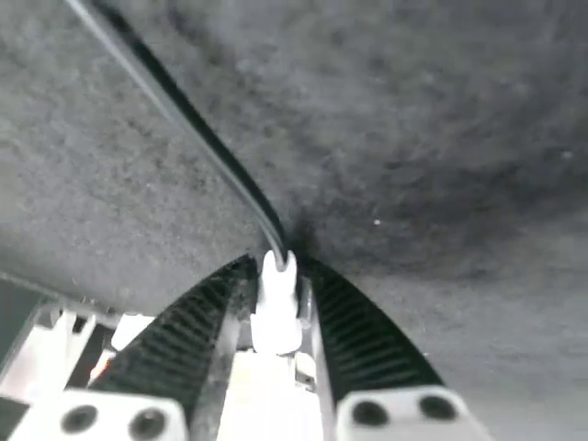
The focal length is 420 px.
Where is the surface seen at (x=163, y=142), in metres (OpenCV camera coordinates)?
(-0.028, -0.016, 0.093)

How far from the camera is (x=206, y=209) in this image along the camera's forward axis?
11.3 cm

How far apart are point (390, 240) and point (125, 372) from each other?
0.218 feet

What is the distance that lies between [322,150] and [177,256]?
8.2 cm

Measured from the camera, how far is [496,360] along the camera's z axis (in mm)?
153

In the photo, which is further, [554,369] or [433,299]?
[554,369]

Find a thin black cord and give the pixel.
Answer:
(179, 114)

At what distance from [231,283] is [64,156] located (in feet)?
0.178

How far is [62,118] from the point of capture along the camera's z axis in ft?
0.310

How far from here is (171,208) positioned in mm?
117

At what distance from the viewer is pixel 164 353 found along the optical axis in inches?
3.60

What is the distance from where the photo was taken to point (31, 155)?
111 millimetres

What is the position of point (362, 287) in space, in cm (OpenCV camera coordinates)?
(2.3, 2.3, 12.9)

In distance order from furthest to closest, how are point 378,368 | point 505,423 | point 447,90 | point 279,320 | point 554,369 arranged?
point 505,423, point 554,369, point 279,320, point 378,368, point 447,90

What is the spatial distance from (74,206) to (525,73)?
124 millimetres

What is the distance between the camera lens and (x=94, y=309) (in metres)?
0.228

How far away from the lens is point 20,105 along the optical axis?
94 millimetres

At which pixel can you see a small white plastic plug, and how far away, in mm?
[277,308], 118 mm

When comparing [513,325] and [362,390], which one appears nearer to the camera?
[362,390]
